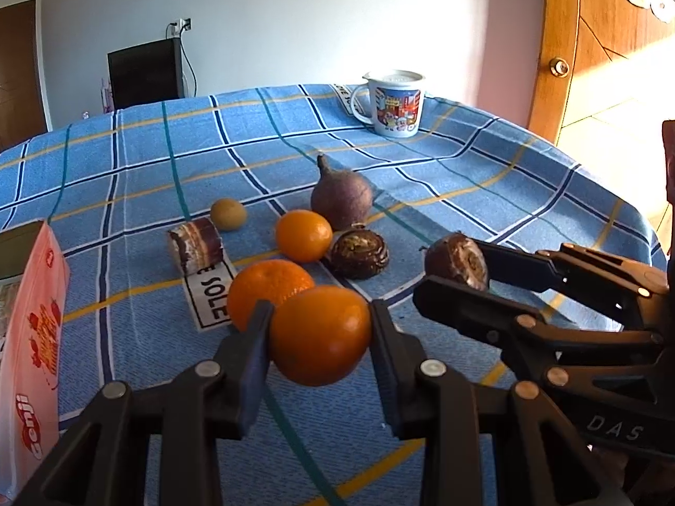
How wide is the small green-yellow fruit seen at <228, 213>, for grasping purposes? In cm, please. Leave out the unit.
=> 3.0
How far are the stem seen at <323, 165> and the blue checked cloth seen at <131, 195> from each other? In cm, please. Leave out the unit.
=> 20.7
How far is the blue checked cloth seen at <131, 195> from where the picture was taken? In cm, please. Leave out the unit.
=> 29.2
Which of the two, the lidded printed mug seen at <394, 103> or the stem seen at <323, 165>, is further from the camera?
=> lidded printed mug
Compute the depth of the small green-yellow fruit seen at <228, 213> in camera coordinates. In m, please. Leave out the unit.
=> 0.239
